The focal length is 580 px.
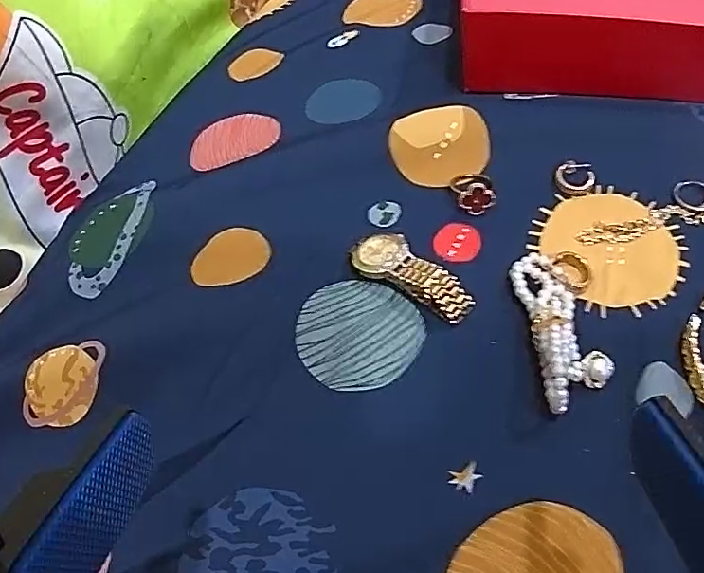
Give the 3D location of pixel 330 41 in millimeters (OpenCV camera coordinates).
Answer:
(-15, -153, 343)

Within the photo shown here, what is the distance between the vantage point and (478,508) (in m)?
0.172

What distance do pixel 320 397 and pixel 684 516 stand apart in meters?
0.137

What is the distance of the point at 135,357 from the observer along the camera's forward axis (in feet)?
0.725

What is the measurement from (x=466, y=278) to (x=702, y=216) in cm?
11.3

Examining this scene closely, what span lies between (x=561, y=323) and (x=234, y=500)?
12.6cm

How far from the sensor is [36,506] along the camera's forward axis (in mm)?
79

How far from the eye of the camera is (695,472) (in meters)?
0.082

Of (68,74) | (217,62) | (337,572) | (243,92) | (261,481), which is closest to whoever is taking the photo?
(337,572)

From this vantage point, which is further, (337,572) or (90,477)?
(337,572)

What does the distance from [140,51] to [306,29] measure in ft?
0.370

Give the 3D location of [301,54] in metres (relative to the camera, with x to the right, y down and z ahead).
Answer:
(-0.032, -0.142, 0.338)

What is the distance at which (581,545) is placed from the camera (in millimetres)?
159

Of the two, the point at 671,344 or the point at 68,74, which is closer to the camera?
the point at 671,344

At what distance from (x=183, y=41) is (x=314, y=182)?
0.153 metres

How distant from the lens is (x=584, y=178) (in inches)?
9.69

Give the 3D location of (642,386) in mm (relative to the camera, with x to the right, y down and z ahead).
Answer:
(101, 37, 185)

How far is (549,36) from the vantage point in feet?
0.825

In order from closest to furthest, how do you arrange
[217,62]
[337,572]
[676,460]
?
1. [676,460]
2. [337,572]
3. [217,62]

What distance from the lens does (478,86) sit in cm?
28.3

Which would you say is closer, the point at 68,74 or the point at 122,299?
the point at 122,299

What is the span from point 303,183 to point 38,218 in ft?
0.476

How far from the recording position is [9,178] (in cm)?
25.8
